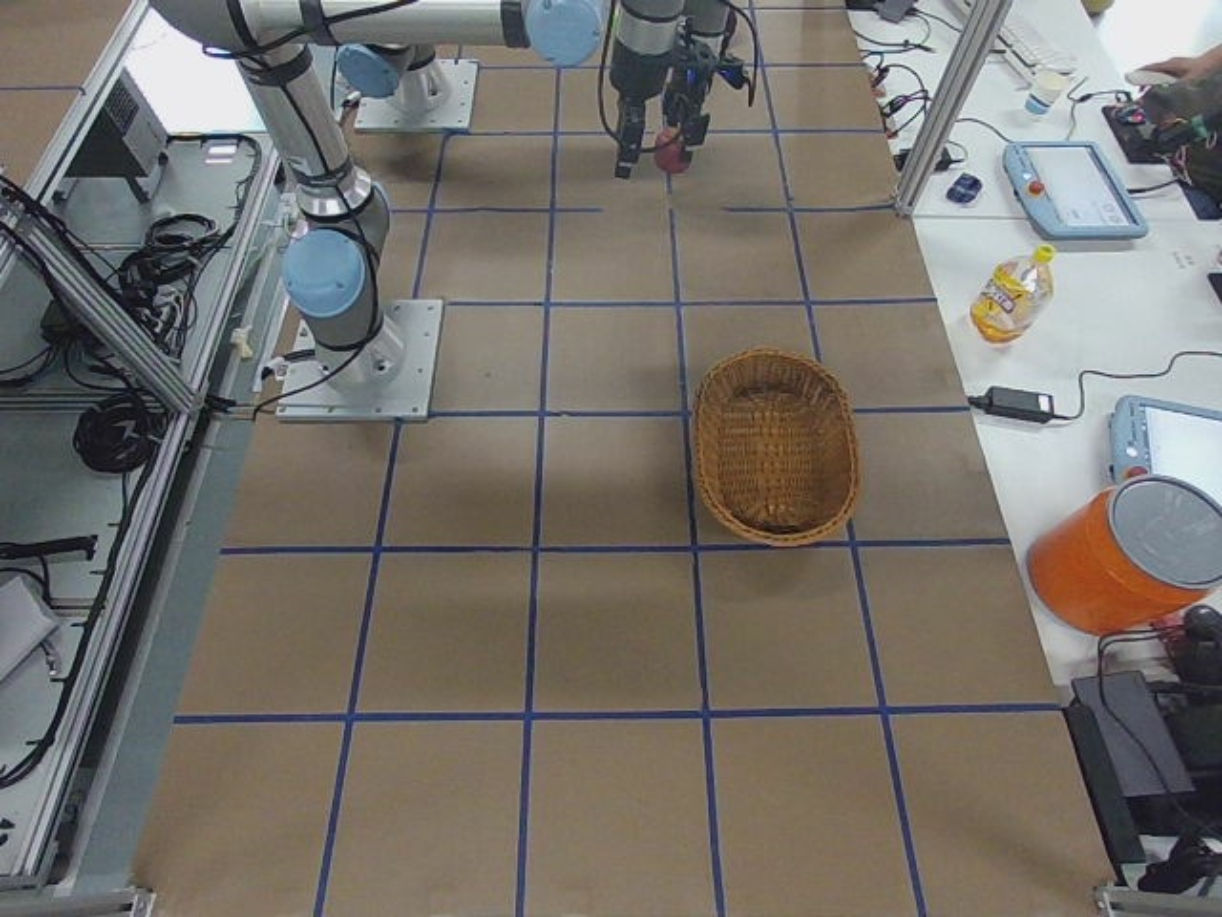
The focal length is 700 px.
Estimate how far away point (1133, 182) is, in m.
1.555
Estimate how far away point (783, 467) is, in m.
1.107
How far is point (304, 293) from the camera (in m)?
1.024
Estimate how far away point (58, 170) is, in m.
1.487
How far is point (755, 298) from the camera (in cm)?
130.1
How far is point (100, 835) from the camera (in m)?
1.594
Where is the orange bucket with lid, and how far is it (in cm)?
(1144, 553), 91.6 cm
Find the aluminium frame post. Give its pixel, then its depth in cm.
(980, 37), 110.1 cm
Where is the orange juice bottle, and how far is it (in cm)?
(1014, 297), 126.2 cm
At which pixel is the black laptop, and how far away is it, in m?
(1131, 761), 0.906 m
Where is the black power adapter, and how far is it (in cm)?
(1030, 404), 125.4 cm
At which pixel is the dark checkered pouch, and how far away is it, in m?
(965, 188), 1.520 m
